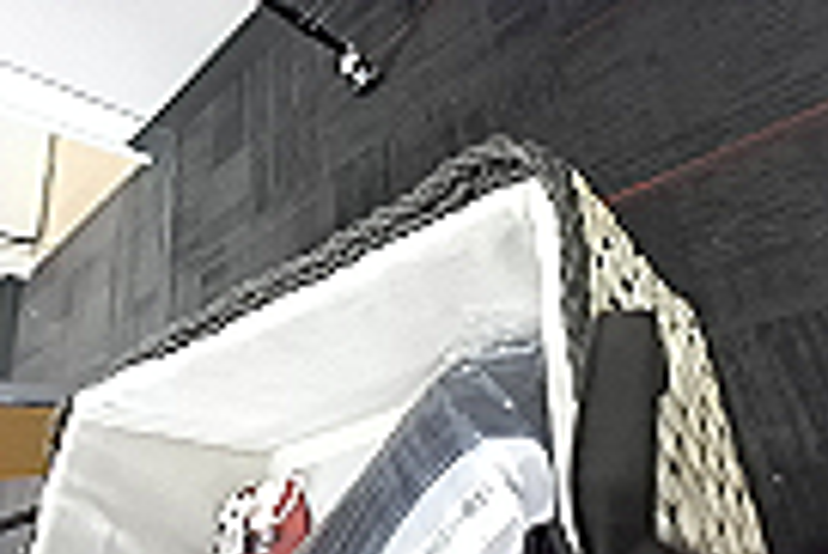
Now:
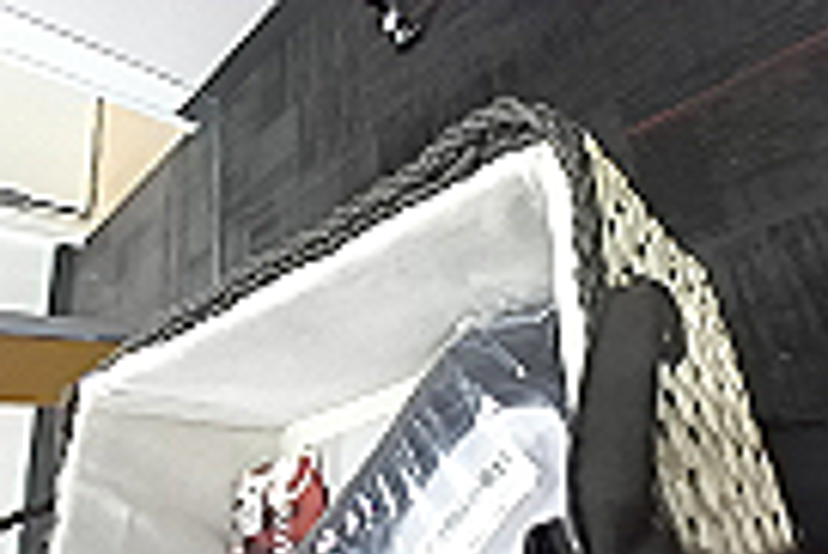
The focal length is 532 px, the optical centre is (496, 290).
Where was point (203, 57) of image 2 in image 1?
[155, 86]
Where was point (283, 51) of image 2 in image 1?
[240, 85]
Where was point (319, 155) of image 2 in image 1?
[273, 200]
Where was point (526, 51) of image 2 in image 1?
[493, 104]
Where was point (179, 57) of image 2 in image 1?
[129, 87]
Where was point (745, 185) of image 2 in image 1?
[732, 274]
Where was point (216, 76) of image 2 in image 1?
[168, 106]
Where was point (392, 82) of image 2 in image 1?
[352, 126]
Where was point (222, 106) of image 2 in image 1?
[175, 138]
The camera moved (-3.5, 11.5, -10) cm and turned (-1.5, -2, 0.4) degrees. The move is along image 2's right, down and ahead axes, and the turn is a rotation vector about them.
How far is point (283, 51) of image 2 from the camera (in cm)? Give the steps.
In image 1: (240, 85)
Lens distortion: small
Without the rotation = (240, 85) rotated by (1.5, 2, -0.4) degrees = (259, 74)
Disparity in x = 259 - 283 = -24 px
Pixels from centre = 259 - 496 = -237 px
Depth = (focal length × move right - pixels from centre × move ahead) / disparity = (532 × (-3.5) - (-237) × (-10)) / (-24) = (-1862 - 2370) / (-24) = -4232 / (-24) = 176.3 cm
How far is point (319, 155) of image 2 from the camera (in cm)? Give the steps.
In image 1: (273, 200)
Lens distortion: small
Without the rotation = (273, 200) rotated by (1.5, 2, -0.4) degrees = (293, 188)
Disparity in y = 188 - 155 = 33 px
Pixels from centre = 188 - 290 = -102 px
Depth = (focal length × move down - pixels from centre × move ahead) / disparity = (532 × 11.5 - (-102) × (-10)) / 33 = (6118 - 1020) / 33 = 5098 / 33 = 154.5 cm
